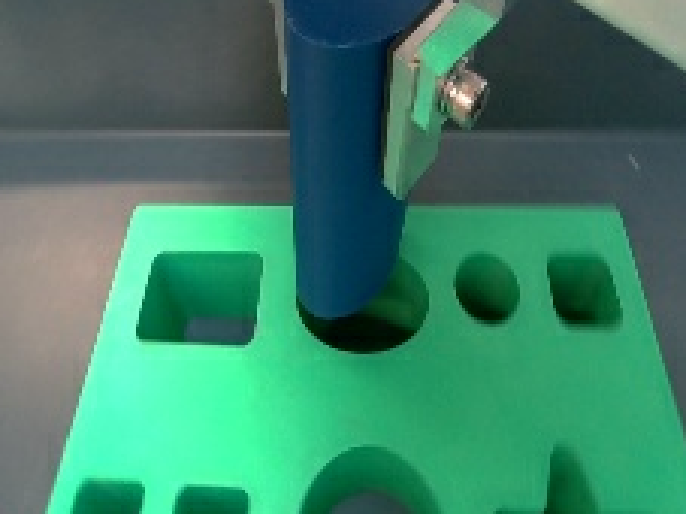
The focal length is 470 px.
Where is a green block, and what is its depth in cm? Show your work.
Position in the image: (530, 397)
Opposite edges: (80, 403), (672, 403)
Apparent size = 672 - 80 = 592 px
Real size: about 22.8 cm
Depth = focal length * real size / apparent size = 470 * 22.8 / 592 = 18.1 cm
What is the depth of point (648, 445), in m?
0.166
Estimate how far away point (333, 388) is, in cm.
18.5
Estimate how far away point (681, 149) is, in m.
0.288
